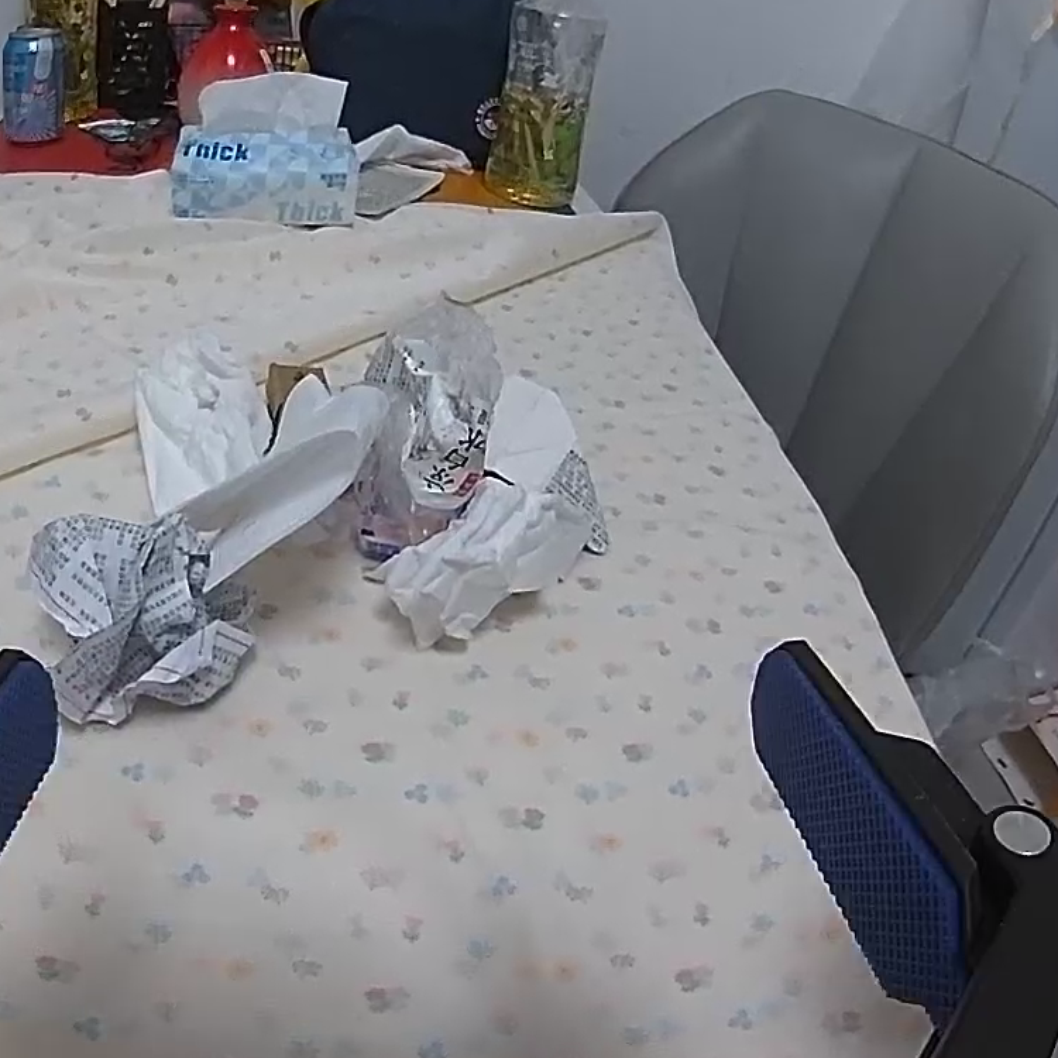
**If this photo were cropped to just its left half, would most of the tissue box at x=295, y=179 survive the crop? Format: JSON**
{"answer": "yes"}

**To back away from the tissue box at x=295, y=179, should the gripper move toward the right or left side of the image? Format: JSON**
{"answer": "right"}

